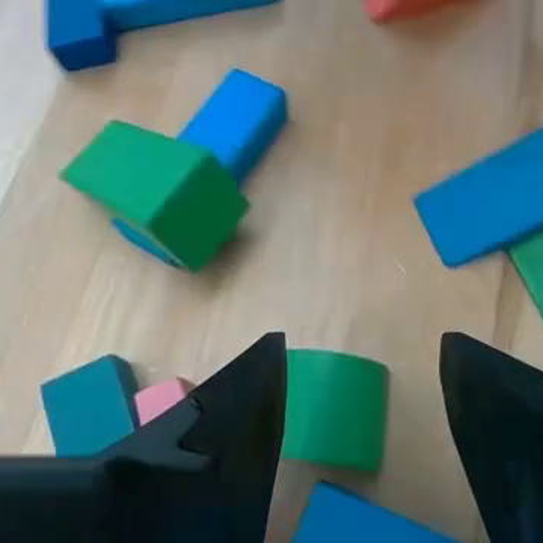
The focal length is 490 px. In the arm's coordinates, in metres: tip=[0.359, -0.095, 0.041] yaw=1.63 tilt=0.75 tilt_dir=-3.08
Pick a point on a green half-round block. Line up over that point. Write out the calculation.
Green half-round block: at (337, 392)
Going straight down, the gripper lands at: (350, 387)
Gap right in the picture ≈ -0.003 m
Gap up in the picture ≈ -0.002 m
Picture right, in the arm's axes = (cos(yaw), sin(yaw)) = (cos(1.63), sin(1.63)) = (-0.059, 0.998)
Picture up, in the arm's axes = (-sin(yaw), cos(yaw)) = (-0.998, -0.059)
Move = gap right × picture right + gap up × picture up = -0.003 × (-0.059, 0.998) + (-0.002) × (-0.998, -0.059) = (0.002, -0.003) m
Target = tip + move = (0.359, -0.095) + (0.002, -0.003) = (0.361, -0.098) m
Distance to move = √(0.002² + (-0.003)²) = 0.004 m
Already lined up (within 0.02 m)? 0.004 < 0.02, so yes
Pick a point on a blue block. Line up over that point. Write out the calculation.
Blue block: at (542, 180)
Going straight down, the gripper lands at: (350, 387)
Gap right in the picture ≈ 0.065 m
Gap up in the picture ≈ 0.065 m
Picture right, in the arm's axes = (cos(yaw), sin(yaw)) = (cos(1.63), sin(1.63)) = (-0.059, 0.998)
Picture up, in the arm's axes = (-sin(yaw), cos(yaw)) = (-0.998, -0.059)
Move = gap right × picture right + gap up × picture up = 0.065 × (-0.059, 0.998) + 0.065 × (-0.998, -0.059) = (-0.069, 0.061) m
Target = tip + move = (0.359, -0.095) + (-0.069, 0.061) = (0.290, -0.034) m
Distance to move = √((-0.069)² + 0.061²) = 0.092 m
Already lined up (within 0.02 m)? 0.092 ≥ 0.02, so no
